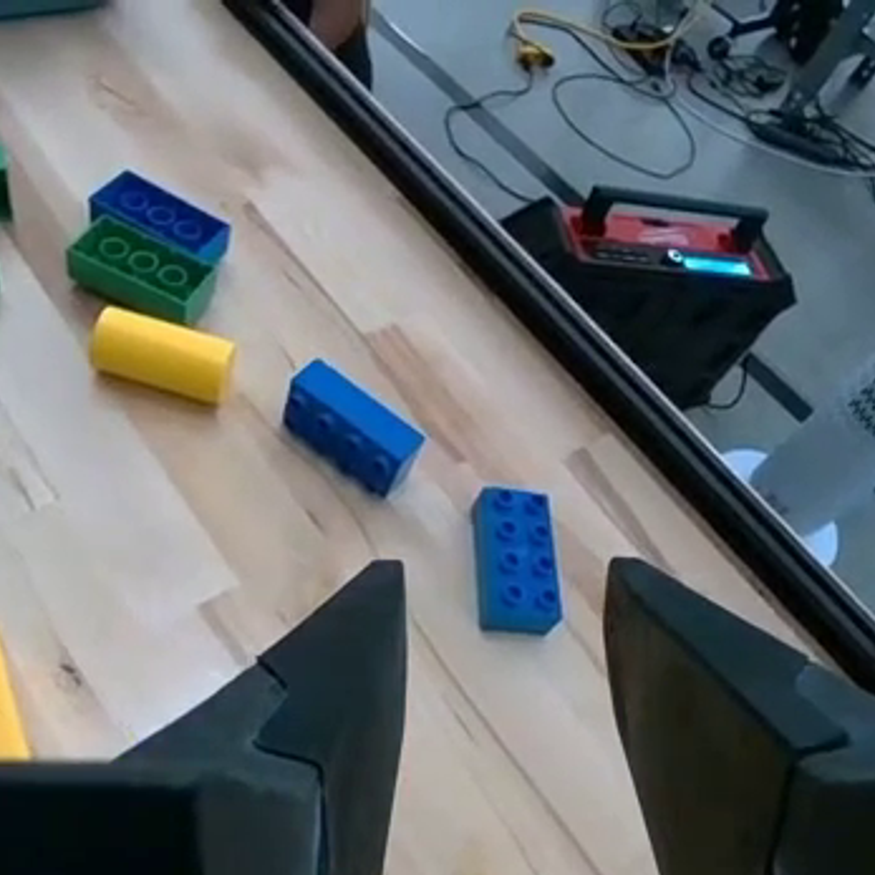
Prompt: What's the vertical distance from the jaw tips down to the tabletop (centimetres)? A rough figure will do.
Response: 23

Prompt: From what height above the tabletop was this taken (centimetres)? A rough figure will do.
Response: 32

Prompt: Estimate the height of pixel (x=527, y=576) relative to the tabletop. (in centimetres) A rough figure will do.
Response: 2

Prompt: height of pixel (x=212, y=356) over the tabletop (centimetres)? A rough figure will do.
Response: 3

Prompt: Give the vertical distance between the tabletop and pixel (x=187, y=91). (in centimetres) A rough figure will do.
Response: 0

